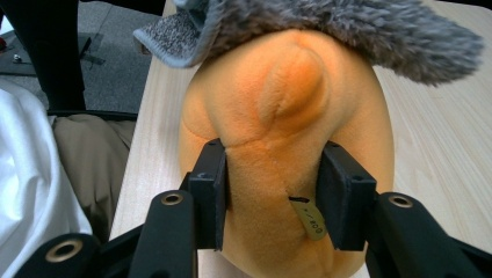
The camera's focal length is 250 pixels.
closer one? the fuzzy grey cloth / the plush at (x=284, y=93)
the plush
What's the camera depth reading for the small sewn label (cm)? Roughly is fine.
9 cm
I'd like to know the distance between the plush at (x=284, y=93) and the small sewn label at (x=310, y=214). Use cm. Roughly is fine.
4 cm
